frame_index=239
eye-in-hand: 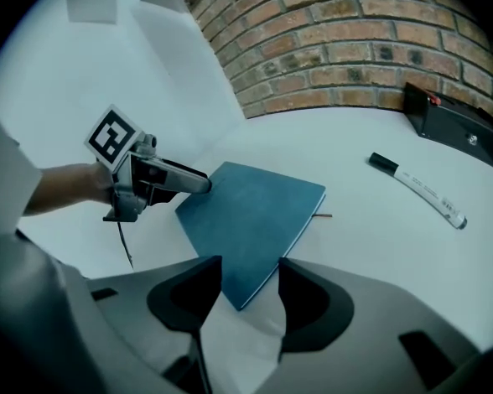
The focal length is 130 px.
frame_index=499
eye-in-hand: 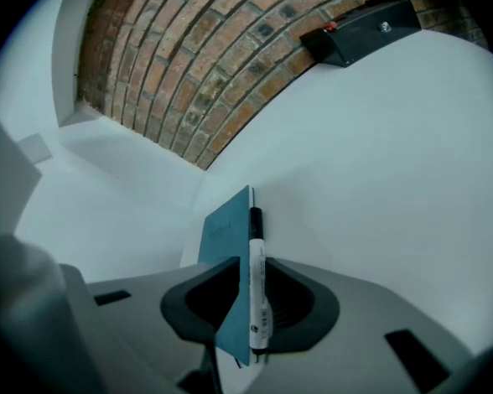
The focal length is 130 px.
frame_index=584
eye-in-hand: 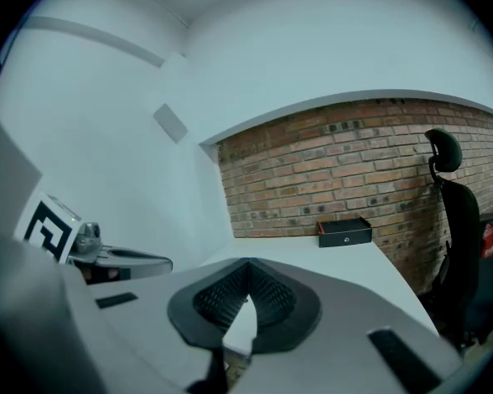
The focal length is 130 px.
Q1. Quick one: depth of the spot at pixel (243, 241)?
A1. Approximately 31.0 inches.

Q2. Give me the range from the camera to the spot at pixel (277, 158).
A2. Approximately 27.2 inches.

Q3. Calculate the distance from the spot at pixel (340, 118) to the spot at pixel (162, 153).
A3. Approximately 40.0 inches.

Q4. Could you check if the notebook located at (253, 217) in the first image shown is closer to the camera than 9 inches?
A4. Yes.

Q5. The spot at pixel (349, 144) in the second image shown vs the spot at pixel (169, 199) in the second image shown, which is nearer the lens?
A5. The spot at pixel (349, 144) in the second image shown.

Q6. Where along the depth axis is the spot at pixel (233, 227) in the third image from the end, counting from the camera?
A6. Approximately 5.5 inches.

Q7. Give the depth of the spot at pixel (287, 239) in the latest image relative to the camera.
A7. Approximately 26.8 inches.

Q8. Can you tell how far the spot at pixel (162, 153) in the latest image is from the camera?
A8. Approximately 26.1 inches.

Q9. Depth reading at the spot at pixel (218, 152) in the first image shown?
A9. Approximately 14.3 inches.

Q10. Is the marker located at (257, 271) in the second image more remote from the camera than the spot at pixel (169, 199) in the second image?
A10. No.

